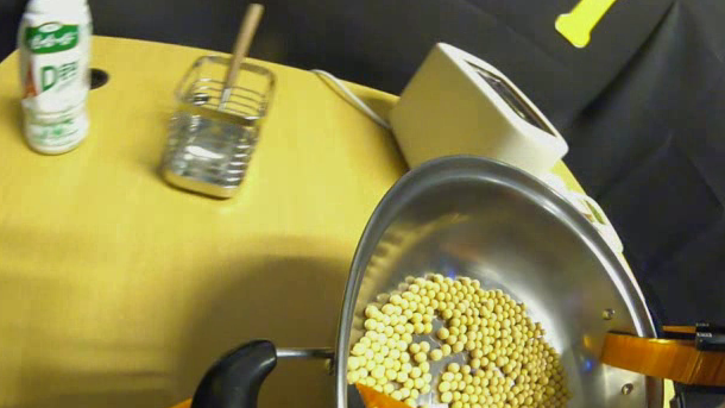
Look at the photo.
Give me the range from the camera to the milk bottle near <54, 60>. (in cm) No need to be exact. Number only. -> 20
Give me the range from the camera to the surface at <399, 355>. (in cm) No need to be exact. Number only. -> 20
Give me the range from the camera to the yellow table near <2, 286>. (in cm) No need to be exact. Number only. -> 17
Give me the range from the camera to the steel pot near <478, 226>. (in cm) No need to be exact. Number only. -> 25
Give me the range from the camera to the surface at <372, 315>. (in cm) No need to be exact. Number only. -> 20
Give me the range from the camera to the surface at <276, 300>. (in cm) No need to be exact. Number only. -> 28
